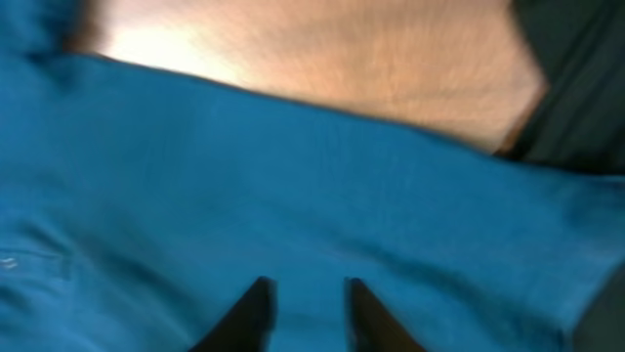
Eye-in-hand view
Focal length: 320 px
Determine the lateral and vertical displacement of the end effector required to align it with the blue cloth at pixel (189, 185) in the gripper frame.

left: 0.118 metres; down: 0.066 metres

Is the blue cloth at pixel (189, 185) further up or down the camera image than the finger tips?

up

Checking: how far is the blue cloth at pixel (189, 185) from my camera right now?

0.307 metres

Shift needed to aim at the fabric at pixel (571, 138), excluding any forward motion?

right: 0.183 metres; up: 0.003 metres

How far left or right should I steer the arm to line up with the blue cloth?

left: 0.118 metres

